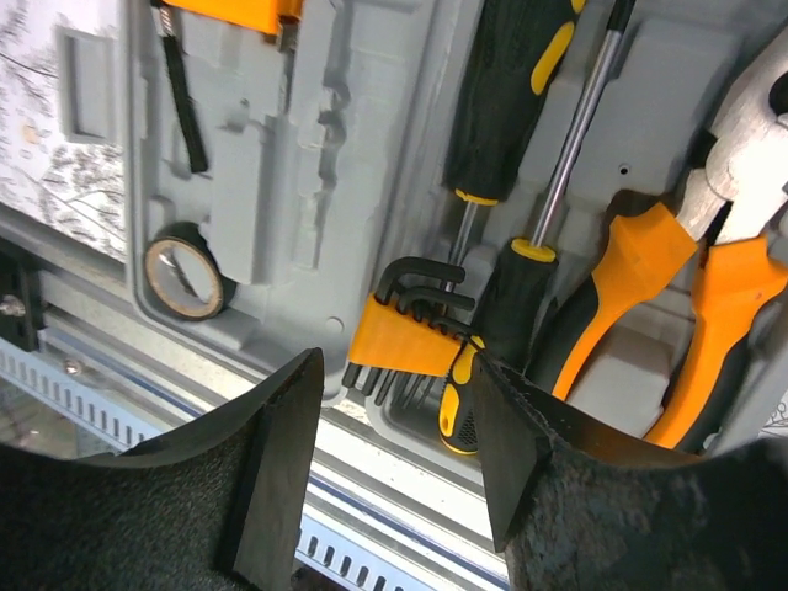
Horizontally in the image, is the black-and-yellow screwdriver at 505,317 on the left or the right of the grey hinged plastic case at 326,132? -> Right
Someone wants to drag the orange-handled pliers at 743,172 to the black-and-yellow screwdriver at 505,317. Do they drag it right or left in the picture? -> Left
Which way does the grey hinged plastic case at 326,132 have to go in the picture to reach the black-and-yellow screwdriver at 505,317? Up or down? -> Down
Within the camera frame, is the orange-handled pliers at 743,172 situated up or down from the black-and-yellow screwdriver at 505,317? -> Up
